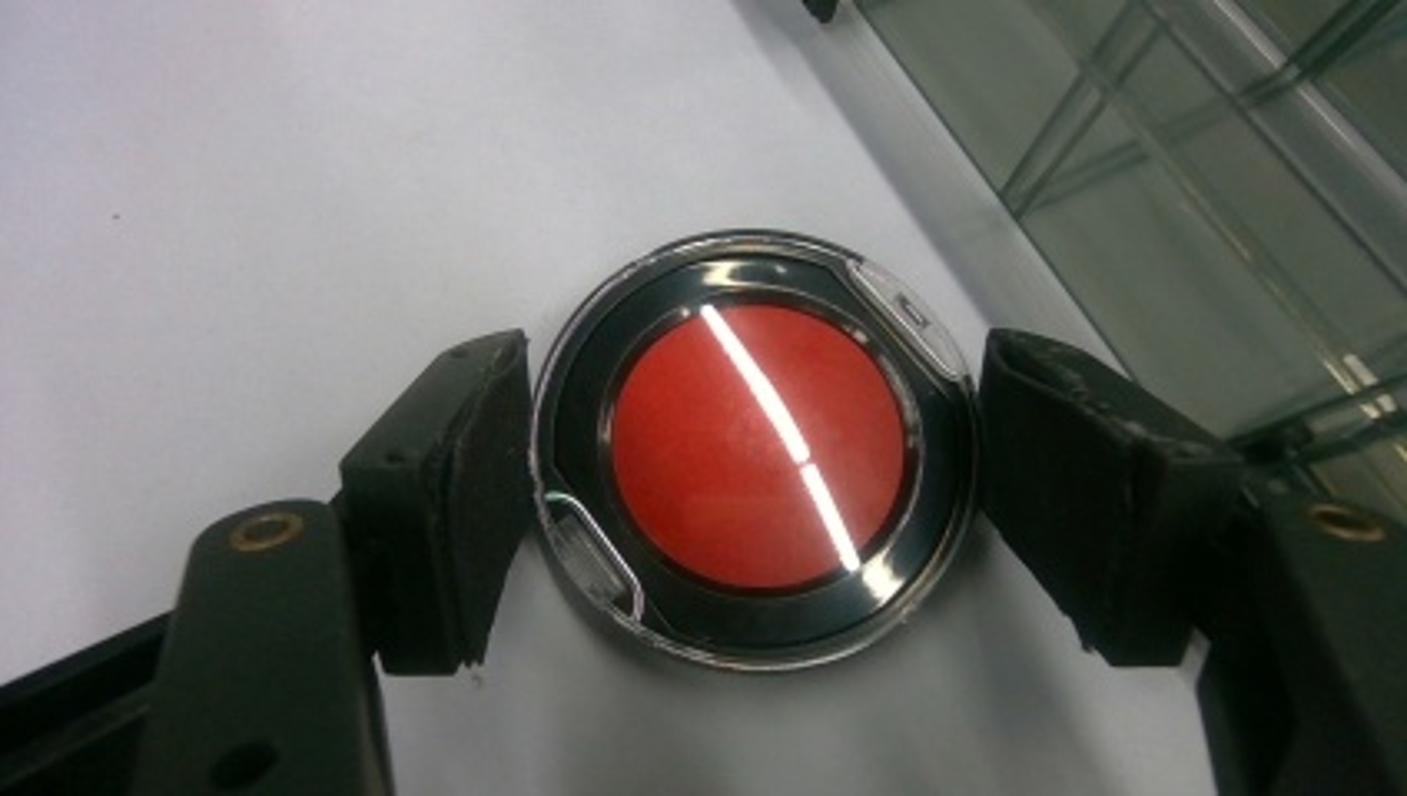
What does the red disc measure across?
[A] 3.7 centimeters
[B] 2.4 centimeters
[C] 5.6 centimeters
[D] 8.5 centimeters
A
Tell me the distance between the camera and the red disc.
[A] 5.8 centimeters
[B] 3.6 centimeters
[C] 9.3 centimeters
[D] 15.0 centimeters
C
